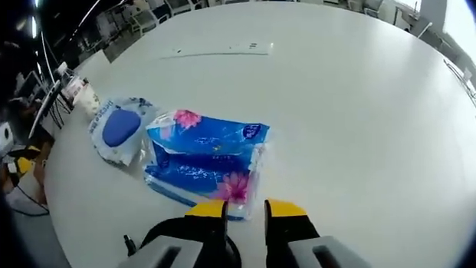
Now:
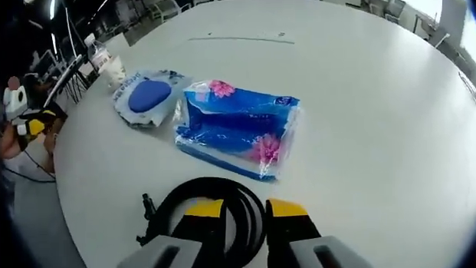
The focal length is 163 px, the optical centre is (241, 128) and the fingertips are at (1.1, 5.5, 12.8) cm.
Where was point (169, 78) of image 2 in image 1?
[138, 107]
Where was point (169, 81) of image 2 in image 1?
[138, 111]
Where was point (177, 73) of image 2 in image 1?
[146, 101]
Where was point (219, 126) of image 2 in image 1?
[186, 164]
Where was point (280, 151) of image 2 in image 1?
[248, 189]
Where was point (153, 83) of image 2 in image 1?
[124, 113]
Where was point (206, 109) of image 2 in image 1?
[170, 148]
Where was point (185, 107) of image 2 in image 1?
[150, 145]
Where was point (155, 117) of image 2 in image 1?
[125, 154]
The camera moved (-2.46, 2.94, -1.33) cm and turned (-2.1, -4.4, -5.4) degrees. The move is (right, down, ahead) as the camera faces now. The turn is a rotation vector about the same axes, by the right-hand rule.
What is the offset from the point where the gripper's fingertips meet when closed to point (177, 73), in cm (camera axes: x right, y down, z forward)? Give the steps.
Same point in image 1: (146, 101)
Lens distortion: too large to triangulate
Estimated depth ~ 27.2 cm
Right of the camera ~ -11.7 cm
Down from the camera ~ -10.2 cm
From the fingertips = (right, down, depth) - fingertips = (-11.7, -10.2, 27.2) - (1.1, 5.5, 12.8) = (-12.8, -15.7, 14.4) cm
Between the fingers? no
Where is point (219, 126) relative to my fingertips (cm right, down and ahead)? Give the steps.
Same point in image 1: (186, 164)
Lens distortion: too large to triangulate
Estimated depth ~ 17.4 cm
Right of the camera = (x - centre x) * depth / focal length = (219 - 241) * 17.4 / 163 = -2.3 cm
Down from the camera = (y - centre y) * depth / focal length = (126 - 128) * 17.4 / 163 = -0.2 cm
From the fingertips = (right, down, depth) - fingertips = (-2.3, -0.2, 17.4) - (1.1, 5.5, 12.8) = (-3.4, -5.7, 4.6) cm
Between the fingers? no
